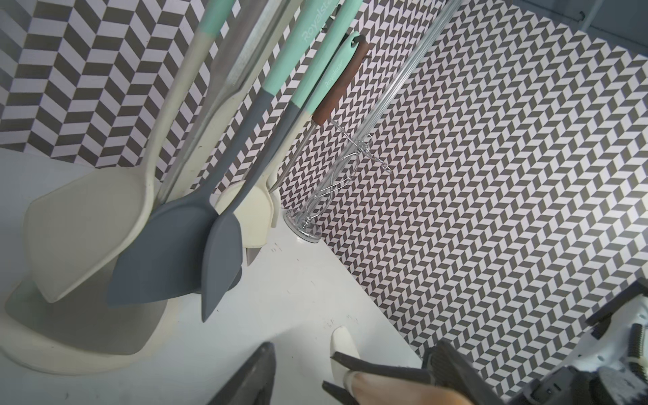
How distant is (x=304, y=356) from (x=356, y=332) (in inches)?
7.35

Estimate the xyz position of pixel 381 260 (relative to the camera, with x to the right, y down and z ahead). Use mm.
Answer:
(135, 145, 822)

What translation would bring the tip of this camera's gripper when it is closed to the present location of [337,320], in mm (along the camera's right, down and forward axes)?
(-16, 176, 437)

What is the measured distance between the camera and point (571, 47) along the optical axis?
2.071ft

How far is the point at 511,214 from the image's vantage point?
659 mm

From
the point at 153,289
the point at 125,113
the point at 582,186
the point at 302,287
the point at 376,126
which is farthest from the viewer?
the point at 376,126

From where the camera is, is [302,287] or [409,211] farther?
[409,211]

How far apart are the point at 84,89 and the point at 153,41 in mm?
119

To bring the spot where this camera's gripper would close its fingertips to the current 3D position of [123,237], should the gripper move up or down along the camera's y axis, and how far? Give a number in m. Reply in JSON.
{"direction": "up", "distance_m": 0.036}

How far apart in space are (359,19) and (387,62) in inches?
7.90

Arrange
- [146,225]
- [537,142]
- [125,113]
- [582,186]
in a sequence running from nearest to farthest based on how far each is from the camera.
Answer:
[146,225] → [125,113] → [582,186] → [537,142]

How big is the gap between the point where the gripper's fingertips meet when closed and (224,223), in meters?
0.191

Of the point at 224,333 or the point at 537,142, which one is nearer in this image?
the point at 224,333

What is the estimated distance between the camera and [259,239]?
0.363 metres

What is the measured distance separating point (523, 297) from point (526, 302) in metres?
0.014

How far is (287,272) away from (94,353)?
34.4cm

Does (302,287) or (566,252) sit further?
(566,252)

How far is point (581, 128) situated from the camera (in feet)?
1.990

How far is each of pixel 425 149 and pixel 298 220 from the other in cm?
49.5

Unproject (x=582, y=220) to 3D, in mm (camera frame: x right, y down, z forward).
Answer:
(617, 4, 589)

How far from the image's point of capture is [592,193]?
585 millimetres

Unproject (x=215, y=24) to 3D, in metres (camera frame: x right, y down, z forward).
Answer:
(-0.085, -0.119, 0.150)

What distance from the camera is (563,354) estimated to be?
58.2 centimetres

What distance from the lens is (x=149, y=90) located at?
387mm

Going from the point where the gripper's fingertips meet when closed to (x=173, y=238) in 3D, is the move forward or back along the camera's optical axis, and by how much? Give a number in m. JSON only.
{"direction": "forward", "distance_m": 0.108}

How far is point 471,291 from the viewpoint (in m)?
0.692

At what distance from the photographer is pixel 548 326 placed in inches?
23.68
